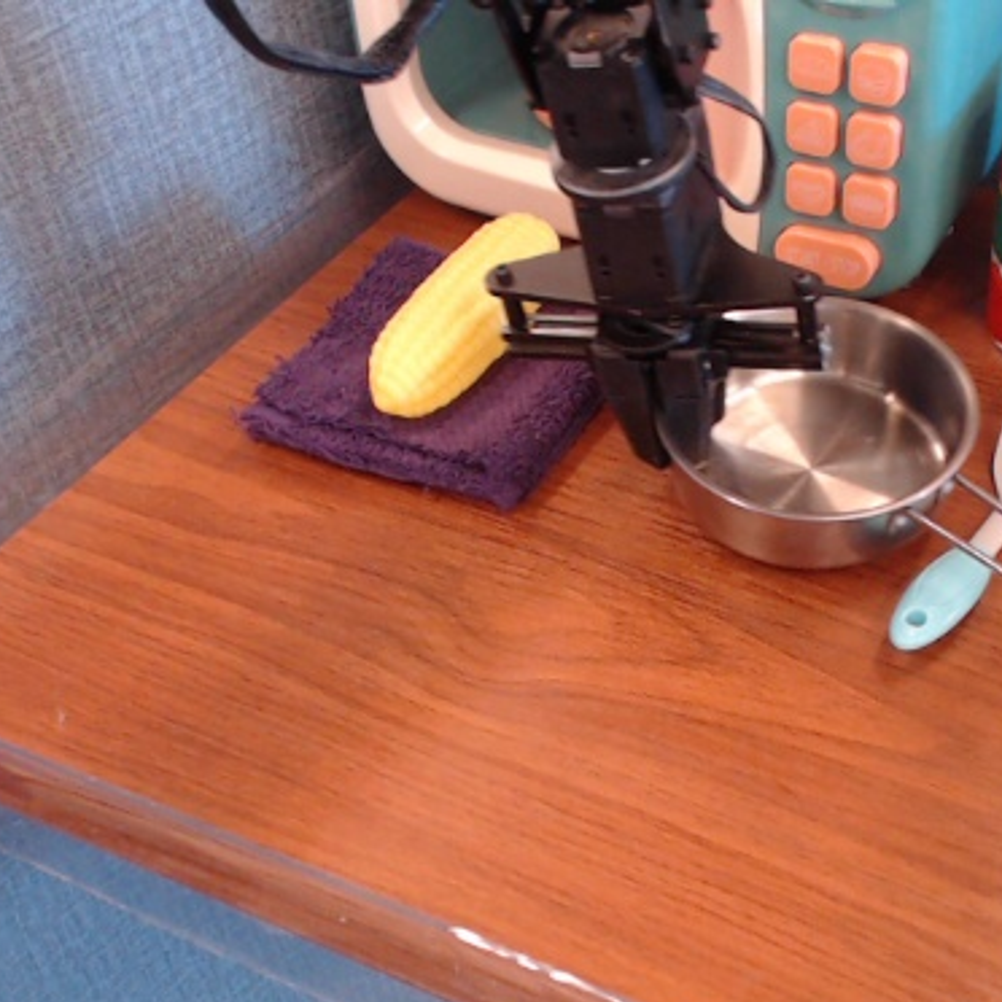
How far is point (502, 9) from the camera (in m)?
0.408
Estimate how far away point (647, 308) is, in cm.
47.4
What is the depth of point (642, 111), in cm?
42.4
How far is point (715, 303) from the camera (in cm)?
47.2
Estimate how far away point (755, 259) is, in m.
0.481
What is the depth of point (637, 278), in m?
0.468
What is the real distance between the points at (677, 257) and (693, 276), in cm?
1.4
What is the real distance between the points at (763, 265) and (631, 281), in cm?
4.0
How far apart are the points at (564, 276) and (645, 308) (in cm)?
3.2
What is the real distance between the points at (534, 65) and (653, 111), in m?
0.035
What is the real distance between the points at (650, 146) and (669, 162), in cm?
0.9
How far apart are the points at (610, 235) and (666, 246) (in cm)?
1.6
